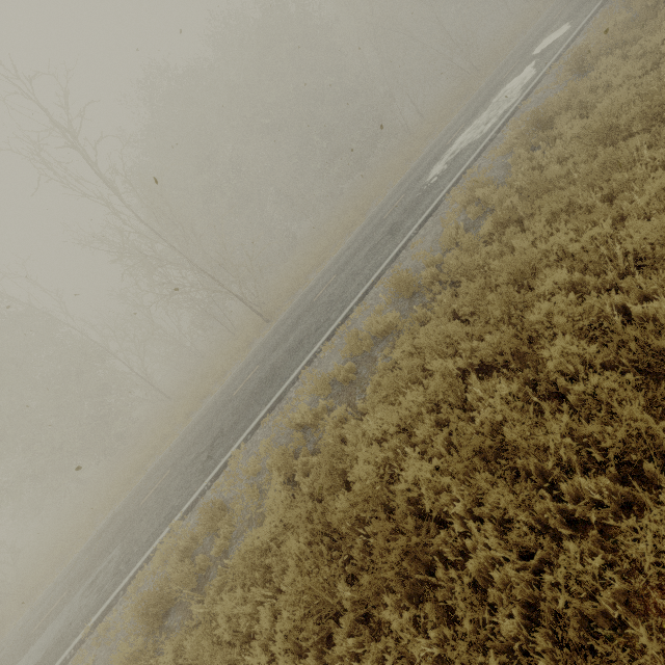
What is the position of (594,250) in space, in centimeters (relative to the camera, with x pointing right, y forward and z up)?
(378, 479, 117)

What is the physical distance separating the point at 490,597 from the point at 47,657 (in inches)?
499

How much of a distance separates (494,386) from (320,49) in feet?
114

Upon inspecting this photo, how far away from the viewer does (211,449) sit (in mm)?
10719

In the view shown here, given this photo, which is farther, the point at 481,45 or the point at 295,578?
the point at 481,45

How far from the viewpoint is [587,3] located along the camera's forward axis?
14.8 m

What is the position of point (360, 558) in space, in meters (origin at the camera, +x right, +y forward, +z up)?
(0.35, 4.22, -2.87)

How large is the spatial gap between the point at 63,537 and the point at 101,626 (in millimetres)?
14954

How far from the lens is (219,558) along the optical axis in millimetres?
6637

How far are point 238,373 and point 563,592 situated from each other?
45.9 ft

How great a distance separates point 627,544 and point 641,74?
386 inches

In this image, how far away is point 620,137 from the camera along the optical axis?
20.4 feet

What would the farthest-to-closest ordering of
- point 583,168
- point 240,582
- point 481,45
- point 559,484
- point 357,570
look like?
point 481,45 → point 583,168 → point 240,582 → point 357,570 → point 559,484

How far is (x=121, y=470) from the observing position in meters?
19.9

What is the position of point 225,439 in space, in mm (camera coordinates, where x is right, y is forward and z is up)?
(-3346, 10445, -3346)

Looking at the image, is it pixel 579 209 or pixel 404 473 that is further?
pixel 579 209

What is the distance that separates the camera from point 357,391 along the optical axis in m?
7.17

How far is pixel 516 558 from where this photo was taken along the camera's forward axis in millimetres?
3094

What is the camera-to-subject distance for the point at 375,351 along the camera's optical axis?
774 cm

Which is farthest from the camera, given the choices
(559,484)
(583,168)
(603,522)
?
(583,168)

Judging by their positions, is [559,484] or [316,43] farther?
[316,43]

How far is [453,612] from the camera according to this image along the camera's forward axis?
333 cm
